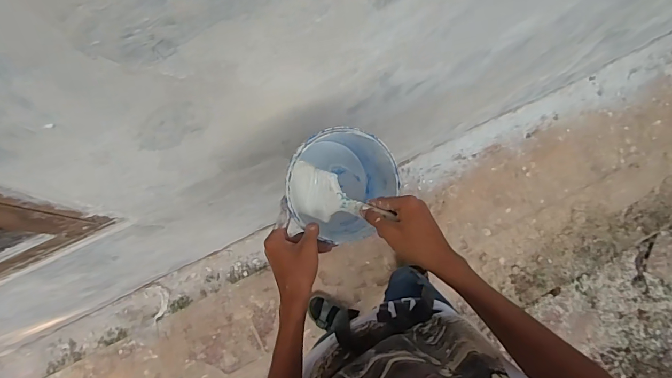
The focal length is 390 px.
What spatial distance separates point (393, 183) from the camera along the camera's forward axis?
57.9cm

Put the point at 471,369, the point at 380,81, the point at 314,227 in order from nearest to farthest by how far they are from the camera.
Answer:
1. the point at 471,369
2. the point at 314,227
3. the point at 380,81

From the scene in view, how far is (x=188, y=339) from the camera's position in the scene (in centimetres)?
150.8

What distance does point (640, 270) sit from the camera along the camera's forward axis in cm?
168.3

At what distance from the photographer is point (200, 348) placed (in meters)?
1.507

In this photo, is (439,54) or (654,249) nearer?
(439,54)

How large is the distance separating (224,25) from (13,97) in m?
0.205

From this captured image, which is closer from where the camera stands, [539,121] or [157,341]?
[157,341]

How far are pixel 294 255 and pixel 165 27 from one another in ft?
0.970

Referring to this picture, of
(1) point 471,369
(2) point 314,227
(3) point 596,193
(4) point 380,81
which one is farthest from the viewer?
(3) point 596,193

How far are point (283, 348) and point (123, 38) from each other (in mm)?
371

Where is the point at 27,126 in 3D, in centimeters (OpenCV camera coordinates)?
(-31.7, -6.4, 40.0)

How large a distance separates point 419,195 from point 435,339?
1.119 meters

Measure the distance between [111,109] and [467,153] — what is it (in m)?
1.455

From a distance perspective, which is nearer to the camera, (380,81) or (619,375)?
(380,81)

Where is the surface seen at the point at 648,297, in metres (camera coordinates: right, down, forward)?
(1.330, 0.463, 1.656)

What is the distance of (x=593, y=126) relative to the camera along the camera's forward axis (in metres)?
1.698

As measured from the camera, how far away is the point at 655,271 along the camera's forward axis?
5.515 feet

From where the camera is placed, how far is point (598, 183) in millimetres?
1655

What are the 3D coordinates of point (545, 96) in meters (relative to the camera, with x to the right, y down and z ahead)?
(0.881, -0.388, 1.638)

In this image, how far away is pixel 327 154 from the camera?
0.712 m

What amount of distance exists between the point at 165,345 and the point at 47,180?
1163mm

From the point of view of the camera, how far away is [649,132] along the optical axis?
1704mm
